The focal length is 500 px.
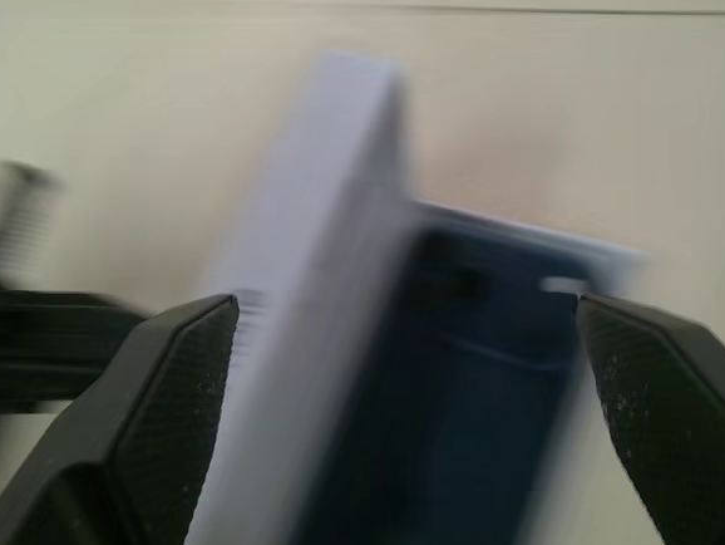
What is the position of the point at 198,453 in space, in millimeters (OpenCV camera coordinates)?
(-25, 28, 77)

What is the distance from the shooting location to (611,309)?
0.288 feet

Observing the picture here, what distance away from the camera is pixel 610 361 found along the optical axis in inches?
3.46

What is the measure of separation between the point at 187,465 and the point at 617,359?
7.2cm

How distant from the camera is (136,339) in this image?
0.07 meters

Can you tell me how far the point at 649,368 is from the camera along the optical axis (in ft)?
0.25

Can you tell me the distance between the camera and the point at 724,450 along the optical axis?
0.06 meters

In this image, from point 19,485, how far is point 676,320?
0.09 meters

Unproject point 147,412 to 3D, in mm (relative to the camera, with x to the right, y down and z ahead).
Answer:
(-27, 18, 62)

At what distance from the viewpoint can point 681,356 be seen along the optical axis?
69 millimetres

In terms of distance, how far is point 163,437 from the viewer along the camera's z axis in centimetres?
6.6

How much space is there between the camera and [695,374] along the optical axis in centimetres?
6.6

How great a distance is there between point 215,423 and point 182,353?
0.02 meters

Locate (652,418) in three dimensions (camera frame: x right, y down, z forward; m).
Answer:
(0.044, 0.022, 0.075)

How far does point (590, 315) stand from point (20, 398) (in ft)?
0.53

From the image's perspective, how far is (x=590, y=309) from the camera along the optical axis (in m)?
0.10
